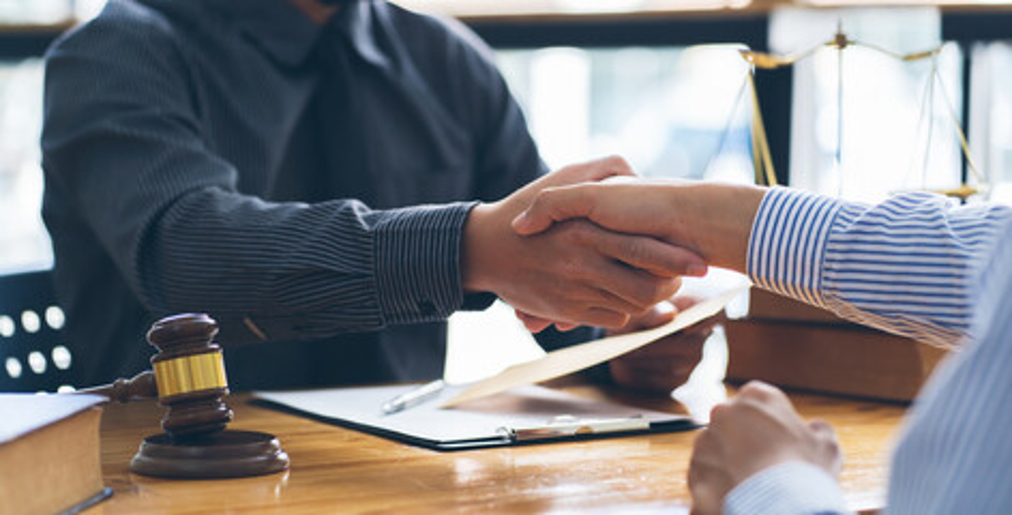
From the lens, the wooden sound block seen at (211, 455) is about 121.9cm away.
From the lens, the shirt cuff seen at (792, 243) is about 138.2cm away.
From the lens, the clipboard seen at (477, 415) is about 141.1cm away.
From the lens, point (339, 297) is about 151.9cm away.
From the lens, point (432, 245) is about 150.5cm away.
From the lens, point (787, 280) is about 139.0cm away.
